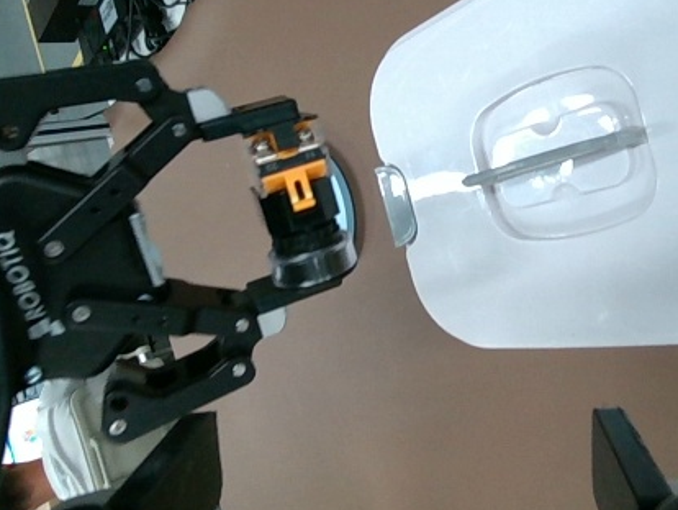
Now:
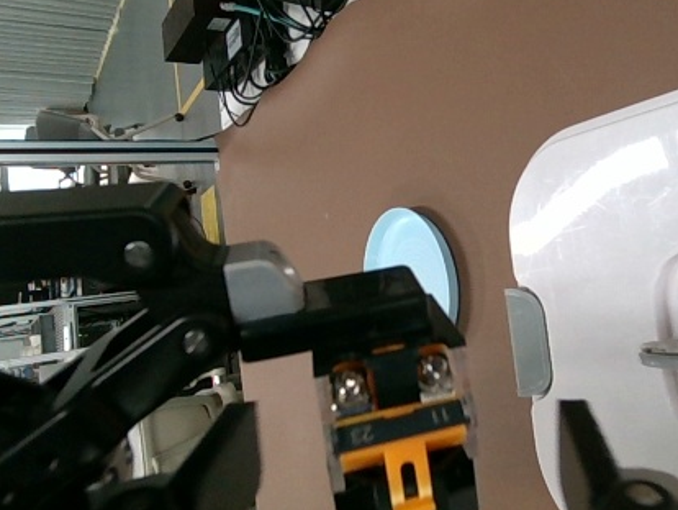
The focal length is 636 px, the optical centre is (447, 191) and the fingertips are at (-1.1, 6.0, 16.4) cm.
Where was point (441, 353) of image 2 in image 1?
[307, 127]
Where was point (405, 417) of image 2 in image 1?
[292, 157]
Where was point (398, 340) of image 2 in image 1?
[284, 121]
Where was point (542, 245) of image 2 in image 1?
[396, 128]
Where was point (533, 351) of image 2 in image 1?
[401, 208]
